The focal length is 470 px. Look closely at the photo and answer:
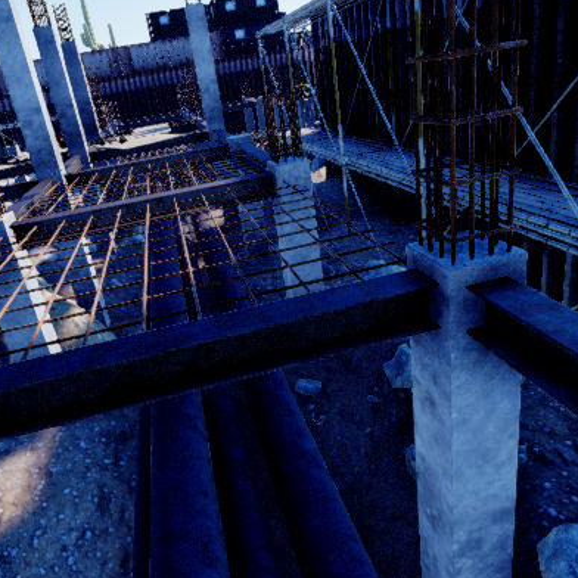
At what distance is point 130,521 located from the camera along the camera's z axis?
23.9 ft

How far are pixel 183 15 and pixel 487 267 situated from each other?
4784 cm

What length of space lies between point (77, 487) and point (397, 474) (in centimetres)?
490

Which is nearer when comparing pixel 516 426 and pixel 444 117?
pixel 516 426

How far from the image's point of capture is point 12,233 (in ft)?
23.7

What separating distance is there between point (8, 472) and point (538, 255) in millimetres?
9956

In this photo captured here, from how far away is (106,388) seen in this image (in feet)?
10.9

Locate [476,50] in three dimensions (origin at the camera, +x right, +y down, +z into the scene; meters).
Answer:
(1.12, -1.45, 2.85)

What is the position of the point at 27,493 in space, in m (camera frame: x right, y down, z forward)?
(-4.02, 3.10, 7.16)

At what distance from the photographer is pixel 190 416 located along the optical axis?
5.74 meters

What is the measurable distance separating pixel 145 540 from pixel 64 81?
14895 mm

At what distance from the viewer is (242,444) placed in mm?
6277

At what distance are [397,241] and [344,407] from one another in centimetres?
542

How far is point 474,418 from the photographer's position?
13.1ft

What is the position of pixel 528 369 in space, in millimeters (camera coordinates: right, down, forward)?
(1477, 484, 3132)

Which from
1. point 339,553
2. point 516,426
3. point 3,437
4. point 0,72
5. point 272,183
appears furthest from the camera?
point 0,72

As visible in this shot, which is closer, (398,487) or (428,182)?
(428,182)

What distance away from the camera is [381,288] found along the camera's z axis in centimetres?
359

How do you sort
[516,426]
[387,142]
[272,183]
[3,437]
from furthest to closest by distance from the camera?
1. [387,142]
2. [272,183]
3. [516,426]
4. [3,437]

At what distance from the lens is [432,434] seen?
171 inches

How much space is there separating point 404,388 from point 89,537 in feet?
17.4

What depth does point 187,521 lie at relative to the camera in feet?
14.3

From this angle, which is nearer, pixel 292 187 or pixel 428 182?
pixel 428 182
